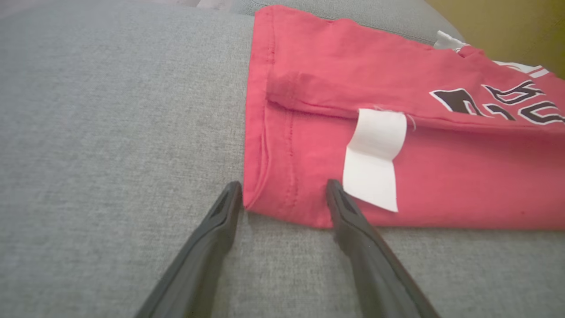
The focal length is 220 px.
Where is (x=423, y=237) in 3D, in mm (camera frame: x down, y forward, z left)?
(32, 99, -66)

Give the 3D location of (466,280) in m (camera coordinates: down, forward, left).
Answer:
(0.049, 0.091, -0.081)

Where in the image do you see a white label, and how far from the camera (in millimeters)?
[375, 159], 114 millimeters

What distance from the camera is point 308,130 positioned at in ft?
0.398

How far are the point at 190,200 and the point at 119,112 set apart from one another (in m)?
0.070

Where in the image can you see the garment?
(397,88)

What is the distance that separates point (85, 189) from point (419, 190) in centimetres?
15.3

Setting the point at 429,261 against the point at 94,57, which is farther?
the point at 94,57

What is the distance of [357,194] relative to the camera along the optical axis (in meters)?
0.101

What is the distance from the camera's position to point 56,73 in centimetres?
12.9

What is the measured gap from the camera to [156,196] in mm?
91

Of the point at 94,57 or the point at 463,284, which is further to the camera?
the point at 94,57

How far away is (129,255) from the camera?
7.7 centimetres

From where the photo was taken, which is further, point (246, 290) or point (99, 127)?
point (99, 127)

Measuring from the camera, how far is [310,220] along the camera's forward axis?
0.095 m

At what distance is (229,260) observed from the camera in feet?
0.268

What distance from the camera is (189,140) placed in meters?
0.110

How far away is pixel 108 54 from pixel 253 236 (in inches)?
6.56

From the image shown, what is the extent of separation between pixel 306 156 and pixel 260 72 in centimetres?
7.6
